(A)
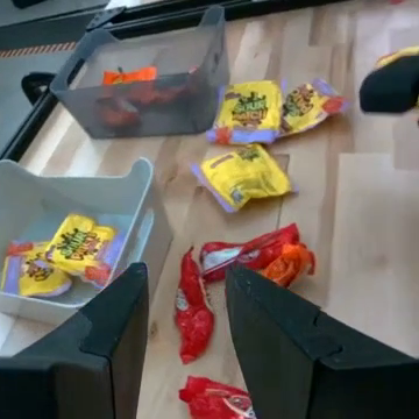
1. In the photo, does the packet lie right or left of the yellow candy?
Right
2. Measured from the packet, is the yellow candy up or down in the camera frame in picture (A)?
Down
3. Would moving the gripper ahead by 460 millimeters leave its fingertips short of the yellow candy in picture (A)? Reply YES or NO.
NO
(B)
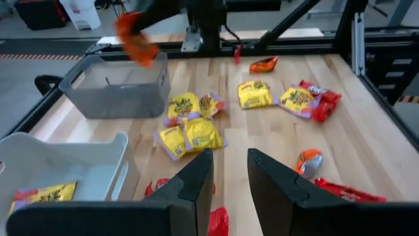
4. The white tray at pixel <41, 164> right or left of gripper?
Left
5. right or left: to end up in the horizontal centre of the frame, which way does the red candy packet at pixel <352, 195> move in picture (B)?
Left
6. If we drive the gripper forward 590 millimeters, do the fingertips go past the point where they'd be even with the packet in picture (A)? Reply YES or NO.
YES
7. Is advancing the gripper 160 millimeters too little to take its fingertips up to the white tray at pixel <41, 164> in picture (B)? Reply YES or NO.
YES
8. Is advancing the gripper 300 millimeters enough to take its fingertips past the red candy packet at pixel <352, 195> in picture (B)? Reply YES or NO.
YES
